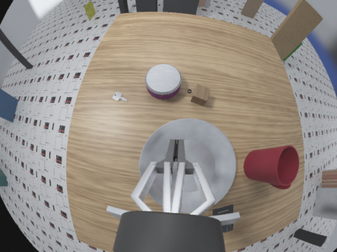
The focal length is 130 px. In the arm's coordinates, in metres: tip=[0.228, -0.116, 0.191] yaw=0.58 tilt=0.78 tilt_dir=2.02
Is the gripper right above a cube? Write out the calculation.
Cube: pixel (200, 95)
Spot straight below the gripper: (173, 145)
Gap right in the image ~ 0.053 m
Gap up in the image ~ 0.106 m
Image right, in the arm's axes = (cos(yaw), sin(yaw)) = (cos(0.58), sin(0.58)) = (0.836, 0.548)
Image up, in the arm's axes = (-sin(yaw), cos(yaw)) = (-0.548, 0.836)
Move = gap right * image right + gap up * image up = 0.053 * (0.836, 0.548) + 0.106 * (-0.548, 0.836) = (-0.014, 0.118) m
Goal = tip + move = (0.228, -0.116) + (-0.014, 0.118) = (0.214, 0.002) m
Distance to move = sqrt((-0.014)**2 + 0.118**2) = 0.119 m
Lined up (within 0.02 m)? 0.119 >= 0.02, so no
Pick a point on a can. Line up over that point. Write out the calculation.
Can: pixel (162, 81)
Spot straight below the gripper: (173, 145)
Gap right in the image ~ -0.031 m
Gap up in the image ~ 0.135 m
Image right, in the arm's axes = (cos(yaw), sin(yaw)) = (cos(0.58), sin(0.58)) = (0.836, 0.548)
Image up, in the arm's axes = (-sin(yaw), cos(yaw)) = (-0.548, 0.836)
Move = gap right * image right + gap up * image up = -0.031 * (0.836, 0.548) + 0.135 * (-0.548, 0.836) = (-0.100, 0.096) m
Goal = tip + move = (0.228, -0.116) + (-0.100, 0.096) = (0.128, -0.020) m
Distance to move = sqrt((-0.100)**2 + 0.096**2) = 0.139 m
Lined up before moving (within 0.02 m)? 0.139 >= 0.02, so no
